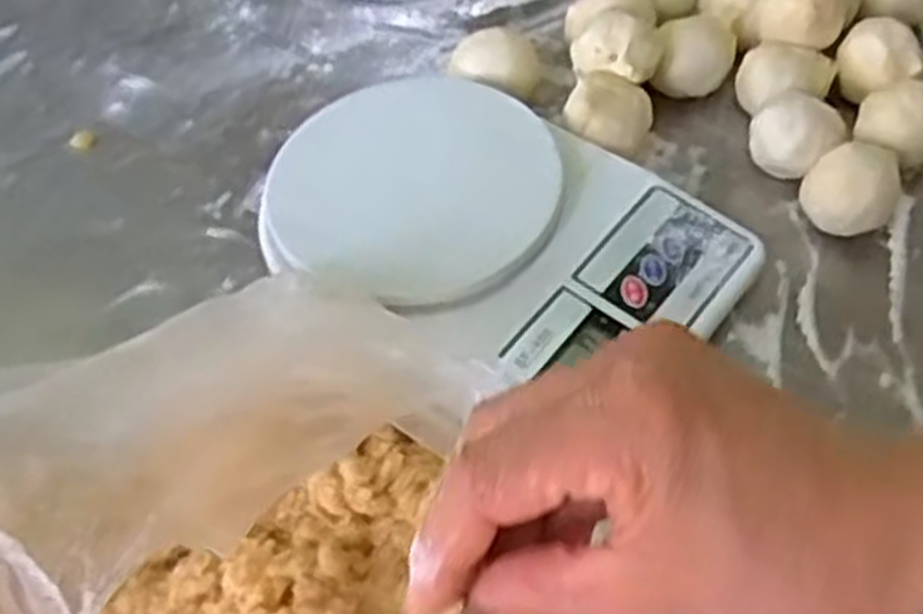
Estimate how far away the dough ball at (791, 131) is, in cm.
51.1
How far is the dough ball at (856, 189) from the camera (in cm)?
48.8
